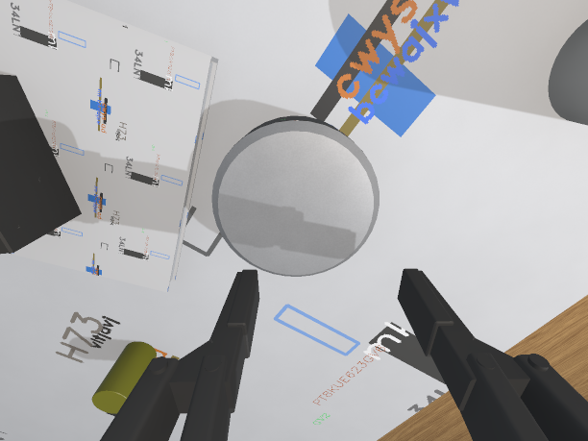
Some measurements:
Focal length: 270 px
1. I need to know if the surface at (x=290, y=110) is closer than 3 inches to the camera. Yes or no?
no
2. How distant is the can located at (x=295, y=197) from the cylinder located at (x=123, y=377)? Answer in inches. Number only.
7.2
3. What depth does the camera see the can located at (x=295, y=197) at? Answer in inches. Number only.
5.2
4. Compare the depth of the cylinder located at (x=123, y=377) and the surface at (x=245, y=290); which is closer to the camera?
surface at (x=245, y=290)
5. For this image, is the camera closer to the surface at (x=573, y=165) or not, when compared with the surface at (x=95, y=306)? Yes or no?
yes
